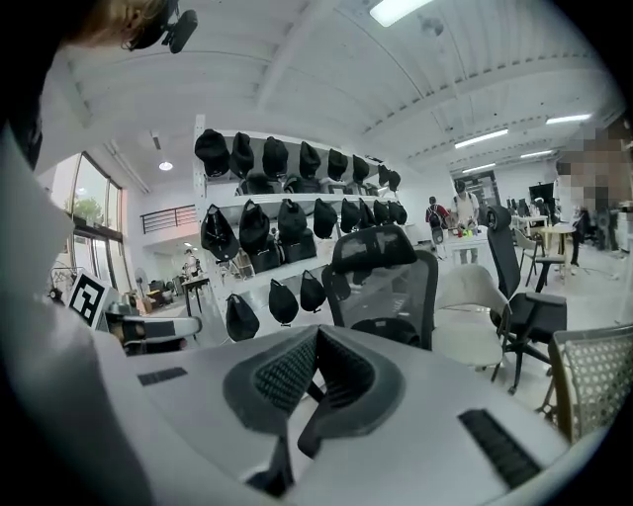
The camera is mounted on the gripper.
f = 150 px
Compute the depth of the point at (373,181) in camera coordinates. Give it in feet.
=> 5.5 ft.
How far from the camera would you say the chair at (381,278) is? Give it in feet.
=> 2.1 ft.
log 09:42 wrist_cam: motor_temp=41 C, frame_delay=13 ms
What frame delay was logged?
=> 13 ms
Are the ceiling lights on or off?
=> On
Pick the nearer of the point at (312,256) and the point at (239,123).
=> The point at (312,256).
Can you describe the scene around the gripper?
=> The gripper is in a bright, open indoor space with a white ceiling and large windows on the left. Rows of black bags or similar dark items hang on a white rack, with several office chairs nearby. A few people and tables can be seen in the background on the right.
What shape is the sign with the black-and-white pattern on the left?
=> Square
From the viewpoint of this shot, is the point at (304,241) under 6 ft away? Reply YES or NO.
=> YES.
